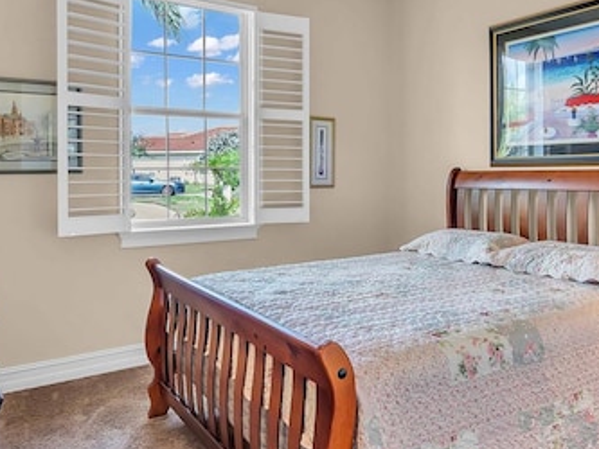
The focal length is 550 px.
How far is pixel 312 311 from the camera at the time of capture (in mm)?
2165

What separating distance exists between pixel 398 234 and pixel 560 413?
2.66 meters

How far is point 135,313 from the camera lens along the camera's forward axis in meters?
3.69

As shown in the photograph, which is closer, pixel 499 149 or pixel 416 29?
pixel 499 149

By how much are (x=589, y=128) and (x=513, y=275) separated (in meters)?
1.06

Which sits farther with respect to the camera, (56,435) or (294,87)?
(294,87)

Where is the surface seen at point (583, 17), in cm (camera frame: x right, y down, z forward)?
(166, -121, 302)

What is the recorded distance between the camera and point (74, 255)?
3453mm

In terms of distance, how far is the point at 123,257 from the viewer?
3.62 meters

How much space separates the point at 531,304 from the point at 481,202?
1584 mm

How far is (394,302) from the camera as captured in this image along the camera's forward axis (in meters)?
2.28

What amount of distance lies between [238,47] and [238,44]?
0.09 feet

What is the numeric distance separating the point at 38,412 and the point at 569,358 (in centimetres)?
260

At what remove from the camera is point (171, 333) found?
2739mm

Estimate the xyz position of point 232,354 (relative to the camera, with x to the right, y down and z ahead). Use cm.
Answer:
(-24, 48, 214)

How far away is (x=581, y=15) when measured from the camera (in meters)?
3.03

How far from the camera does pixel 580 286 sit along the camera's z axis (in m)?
2.50

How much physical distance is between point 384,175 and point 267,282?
91.2 inches

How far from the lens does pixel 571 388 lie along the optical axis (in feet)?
6.76

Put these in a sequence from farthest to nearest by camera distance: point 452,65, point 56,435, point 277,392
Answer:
point 452,65, point 56,435, point 277,392

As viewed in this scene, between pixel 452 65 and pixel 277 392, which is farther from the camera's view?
pixel 452 65

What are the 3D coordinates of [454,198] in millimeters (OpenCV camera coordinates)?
(1108, -195, 3864)

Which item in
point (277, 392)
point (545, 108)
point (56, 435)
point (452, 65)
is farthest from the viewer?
point (452, 65)
